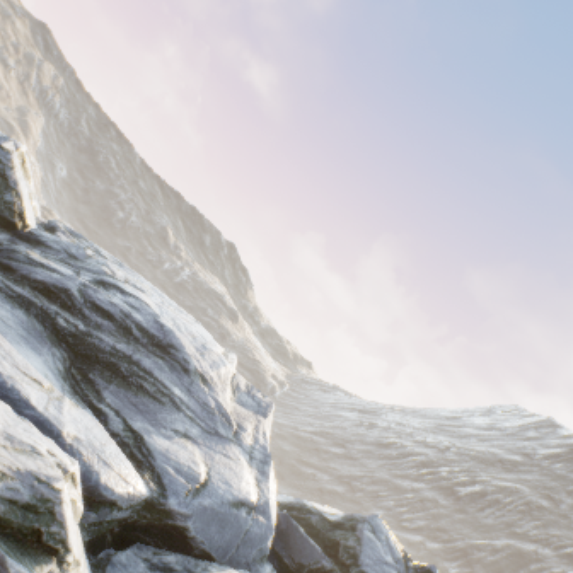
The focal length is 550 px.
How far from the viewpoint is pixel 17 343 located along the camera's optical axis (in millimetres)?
13797

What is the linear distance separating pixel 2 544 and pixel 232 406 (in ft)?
42.6

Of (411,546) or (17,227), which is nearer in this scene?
(17,227)

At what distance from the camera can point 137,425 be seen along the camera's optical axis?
15398 millimetres

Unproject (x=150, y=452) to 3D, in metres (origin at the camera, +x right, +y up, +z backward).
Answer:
(-3.86, -4.68, -14.65)

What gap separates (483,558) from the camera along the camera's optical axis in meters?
77.8

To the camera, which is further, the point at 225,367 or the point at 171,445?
the point at 225,367

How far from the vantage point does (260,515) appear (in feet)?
54.6

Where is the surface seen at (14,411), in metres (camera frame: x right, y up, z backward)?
(-6.09, -2.81, -11.36)

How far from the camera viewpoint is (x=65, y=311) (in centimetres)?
1718

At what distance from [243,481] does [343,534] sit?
691 centimetres

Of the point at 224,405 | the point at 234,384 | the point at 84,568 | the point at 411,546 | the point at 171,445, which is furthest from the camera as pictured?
the point at 411,546

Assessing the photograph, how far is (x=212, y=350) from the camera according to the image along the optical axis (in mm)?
22257

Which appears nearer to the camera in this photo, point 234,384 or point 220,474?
point 220,474

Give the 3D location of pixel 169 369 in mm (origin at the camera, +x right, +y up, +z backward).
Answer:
(-4193, -2950, -18612)

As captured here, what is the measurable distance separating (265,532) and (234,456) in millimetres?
2584

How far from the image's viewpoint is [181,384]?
18557mm

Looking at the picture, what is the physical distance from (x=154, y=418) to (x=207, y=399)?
291cm

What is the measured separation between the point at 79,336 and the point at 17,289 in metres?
2.42

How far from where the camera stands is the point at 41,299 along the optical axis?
1677 cm

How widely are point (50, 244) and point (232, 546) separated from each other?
13.1 metres

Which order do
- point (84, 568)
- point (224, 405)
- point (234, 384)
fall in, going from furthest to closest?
point (234, 384) > point (224, 405) > point (84, 568)

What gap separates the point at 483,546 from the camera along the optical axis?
3140 inches
